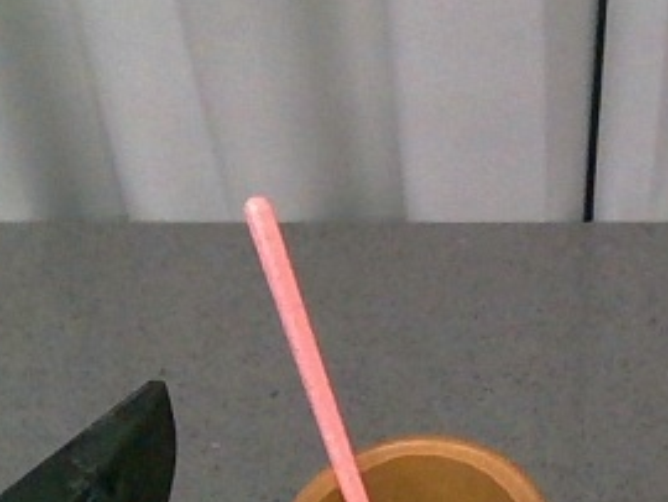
Taking 400 millimetres as the threshold, is the spot at [444, 70] beyond it from the camera?
Answer:
yes
Taking 280 millimetres as the threshold, is the spot at [315, 112] beyond it from the camera?
Answer:
yes
Taking 2000 millimetres as the threshold, is the spot at [119, 142] beyond it from the camera?
Answer:
no
Taking 200 millimetres as the threshold, is the spot at [55, 379] beyond it from the camera?
Answer:
yes
Taking 1000 millimetres as the threshold, is the spot at [629, 297] beyond it from the camera?
Answer:
no
Taking 300 millimetres as the threshold, is the spot at [80, 275] beyond it from the camera?
Answer:
yes
How far are the spot at [315, 112] and the spot at [119, 142] from each other, in mm? A rough figure will do. Leave out the unit.
Answer:
133
What is the depth value of the spot at [122, 421], in mm? A rough figure will do. Leave out the unit.
Answer:
95
